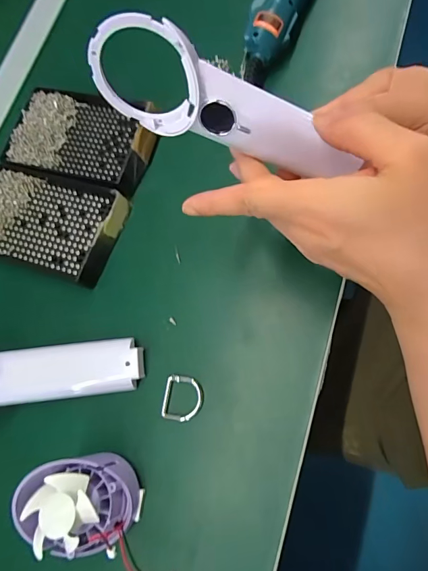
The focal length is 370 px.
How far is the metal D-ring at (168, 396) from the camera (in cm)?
29.6
